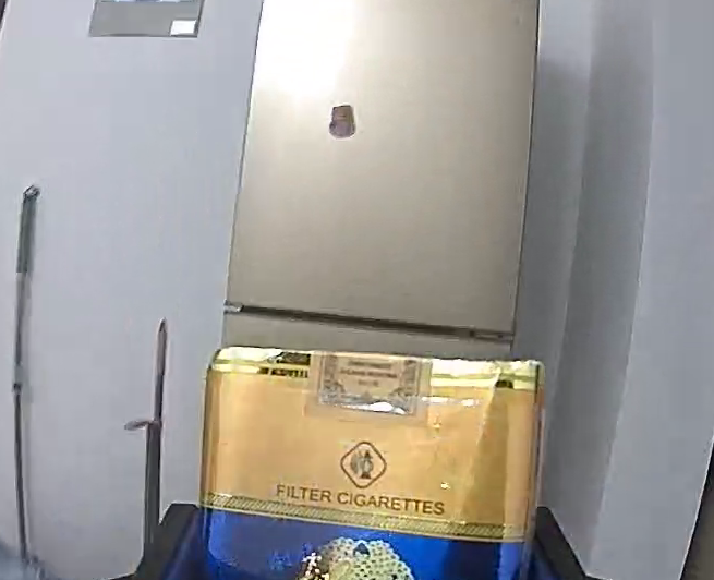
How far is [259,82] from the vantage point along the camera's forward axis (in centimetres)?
118.4

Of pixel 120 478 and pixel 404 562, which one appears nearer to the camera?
pixel 404 562

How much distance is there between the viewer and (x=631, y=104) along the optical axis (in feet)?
4.47

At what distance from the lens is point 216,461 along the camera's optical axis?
0.10 meters

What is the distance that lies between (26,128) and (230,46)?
2.061ft

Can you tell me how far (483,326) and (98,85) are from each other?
4.112 ft

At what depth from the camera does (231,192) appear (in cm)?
170.1

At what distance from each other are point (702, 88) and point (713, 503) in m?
0.91

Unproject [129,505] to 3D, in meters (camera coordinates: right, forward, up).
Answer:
(-0.633, 1.710, -0.588)

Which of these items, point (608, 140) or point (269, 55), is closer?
point (269, 55)

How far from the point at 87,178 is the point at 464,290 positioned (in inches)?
43.68

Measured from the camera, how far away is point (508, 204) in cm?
117.6

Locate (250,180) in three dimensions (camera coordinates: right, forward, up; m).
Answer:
(-0.191, 1.187, 0.199)

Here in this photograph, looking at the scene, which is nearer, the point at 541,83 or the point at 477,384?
the point at 477,384

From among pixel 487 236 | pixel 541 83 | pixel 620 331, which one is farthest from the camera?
pixel 541 83

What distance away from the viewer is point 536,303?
66.98 inches

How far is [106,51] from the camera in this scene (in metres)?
1.71

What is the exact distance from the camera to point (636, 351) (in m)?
1.25

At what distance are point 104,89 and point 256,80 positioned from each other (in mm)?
752

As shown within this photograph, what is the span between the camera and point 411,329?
3.877 ft

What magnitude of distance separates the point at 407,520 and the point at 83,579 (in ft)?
6.50

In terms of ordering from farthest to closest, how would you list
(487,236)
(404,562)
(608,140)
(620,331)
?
1. (608,140)
2. (620,331)
3. (487,236)
4. (404,562)

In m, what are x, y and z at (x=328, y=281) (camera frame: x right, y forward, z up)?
(-0.050, 1.184, 0.015)
